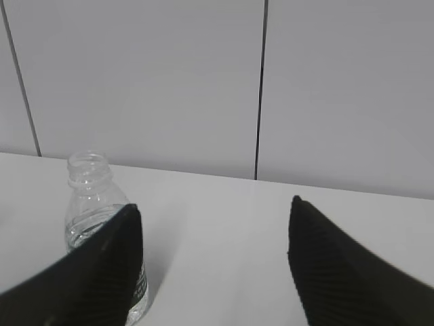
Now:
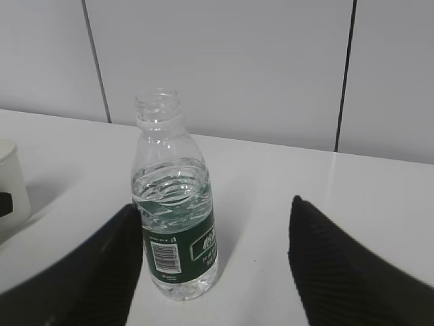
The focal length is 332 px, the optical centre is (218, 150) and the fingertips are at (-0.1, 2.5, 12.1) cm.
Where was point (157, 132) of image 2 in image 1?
[88, 190]
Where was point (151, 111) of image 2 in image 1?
[82, 174]
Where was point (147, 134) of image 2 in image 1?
[78, 193]
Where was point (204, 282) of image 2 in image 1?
[136, 312]
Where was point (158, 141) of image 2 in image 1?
[89, 197]
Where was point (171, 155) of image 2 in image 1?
[101, 204]
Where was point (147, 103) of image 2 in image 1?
[79, 167]
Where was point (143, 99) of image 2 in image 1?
[75, 163]
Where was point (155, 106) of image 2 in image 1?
[86, 169]
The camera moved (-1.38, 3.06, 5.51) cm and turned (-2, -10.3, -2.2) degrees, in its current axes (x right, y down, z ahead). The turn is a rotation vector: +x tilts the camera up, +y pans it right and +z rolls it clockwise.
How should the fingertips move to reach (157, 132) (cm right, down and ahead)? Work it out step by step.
Match in image 1: (88, 190)
Lens distortion: small
With the camera's turn undone = (88, 190) rotated by (2, 10.3, 2.2) degrees = (152, 173)
Parallax in y = 173 - 132 = 41 px
Pixels from centre = 173 - 150 = 23 px
Depth = (focal length * move down - pixels from centre * move ahead) / parallax = (332 * 3.06 - 23 * 5.51) / 41 = (1015.92 - 126.73) / 41 = 889.19 / 41 = 21.7 cm
Right of the camera = (x - centre x) * depth / focal length = (157 - 218) * 21.7 / 332 = -4.0 cm
Down from the camera = (y - centre y) * depth / focal length = (132 - 150) * 21.7 / 332 = -1.2 cm
From the fingertips = (right, down, depth) - fingertips = (-4.0, -1.2, 21.7) - (-0.1, 2.5, 12.1) = (-3.9, -3.7, 9.6) cm
Would the fingertips close on that exact spot? no
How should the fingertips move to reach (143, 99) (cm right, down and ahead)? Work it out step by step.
Match in image 1: (75, 163)
Lens distortion: small
With the camera's turn undone = (75, 163) rotated by (2, 10.3, 2.2) degrees = (141, 147)
Parallax in y = 147 - 99 = 48 px
Pixels from centre = 147 - 150 = -3 px
Depth = (focal length * move down - pixels from centre * move ahead) / parallax = (332 * 3.06 - (-3) * 5.51) / 48 = (1015.92 - (-16.53)) / 48 = 1032.45 / 48 = 21.5 cm
Right of the camera = (x - centre x) * depth / focal length = (143 - 218) * 21.5 / 332 = -4.9 cm
Down from the camera = (y - centre y) * depth / focal length = (99 - 150) * 21.5 / 332 = -3.3 cm
From the fingertips = (right, down, depth) - fingertips = (-4.9, -3.3, 21.5) - (-0.1, 2.5, 12.1) = (-4.8, -5.8, 9.4) cm
Would the fingertips close on that exact spot? no
